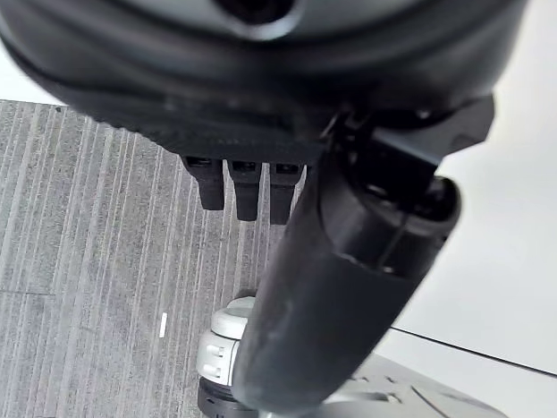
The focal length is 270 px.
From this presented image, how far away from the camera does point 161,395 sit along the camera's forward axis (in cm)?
54.0

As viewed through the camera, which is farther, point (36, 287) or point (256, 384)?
point (36, 287)

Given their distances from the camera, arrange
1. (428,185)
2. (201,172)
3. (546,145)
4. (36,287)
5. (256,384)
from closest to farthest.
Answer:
(428,185)
(256,384)
(201,172)
(546,145)
(36,287)

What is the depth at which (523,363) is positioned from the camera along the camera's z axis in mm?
210

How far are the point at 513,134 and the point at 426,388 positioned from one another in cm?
23.5

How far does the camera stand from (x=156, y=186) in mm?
624

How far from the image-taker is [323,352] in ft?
0.211

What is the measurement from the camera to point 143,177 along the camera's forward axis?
0.626m

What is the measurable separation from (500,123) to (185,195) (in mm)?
563

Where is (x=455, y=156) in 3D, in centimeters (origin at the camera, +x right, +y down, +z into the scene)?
(21.5, -6.4, 32.4)

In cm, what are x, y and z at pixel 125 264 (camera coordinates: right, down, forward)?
(-32.8, 12.0, 59.1)

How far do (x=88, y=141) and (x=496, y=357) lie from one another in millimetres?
798

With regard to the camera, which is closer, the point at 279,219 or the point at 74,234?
the point at 279,219

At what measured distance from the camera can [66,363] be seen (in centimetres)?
54.3

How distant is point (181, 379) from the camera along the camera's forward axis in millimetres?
549

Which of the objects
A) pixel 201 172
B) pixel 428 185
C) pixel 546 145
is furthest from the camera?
pixel 546 145

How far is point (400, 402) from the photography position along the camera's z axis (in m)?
0.148

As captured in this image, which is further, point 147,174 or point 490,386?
point 147,174

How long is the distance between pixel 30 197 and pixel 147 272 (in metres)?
0.304

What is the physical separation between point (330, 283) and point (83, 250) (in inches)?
27.26

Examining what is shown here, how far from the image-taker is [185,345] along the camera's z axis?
564mm

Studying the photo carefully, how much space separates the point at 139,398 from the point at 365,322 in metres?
0.663

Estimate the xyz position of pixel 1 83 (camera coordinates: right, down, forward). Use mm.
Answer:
(-595, -268, 604)
